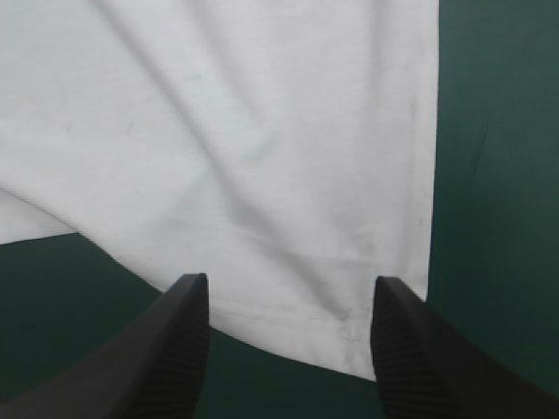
Of point (188,241) and point (68,382), the camera is closer to point (68,382).
A string stretched from point (213,138) to point (110,149) would measure 55 millimeters.
The distance separating point (61,309) and point (188,241) is roughly 88 millimeters.
The z-distance from the camera to point (249,267) is 229 millimeters.
Looking at point (61,309) and point (213,138), the one further back is point (61,309).
The estimated distance from point (68,382) to point (15,21) is 229 millimeters.
Point (15,21) appears at a camera distance of 242 millimeters.
